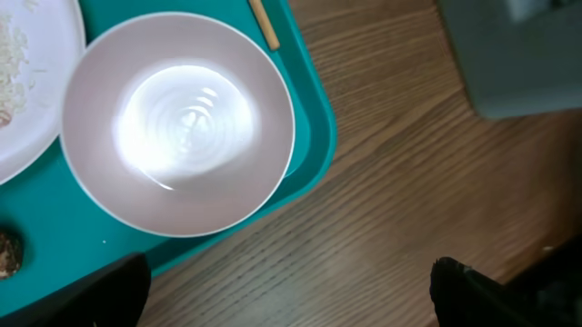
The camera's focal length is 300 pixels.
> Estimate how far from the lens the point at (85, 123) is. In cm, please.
15.3
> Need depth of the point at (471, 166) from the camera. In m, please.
0.271
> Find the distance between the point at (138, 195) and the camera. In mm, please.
174
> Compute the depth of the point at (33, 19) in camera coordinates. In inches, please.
6.6
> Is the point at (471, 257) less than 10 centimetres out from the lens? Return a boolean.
false
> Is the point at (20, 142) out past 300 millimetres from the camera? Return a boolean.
false
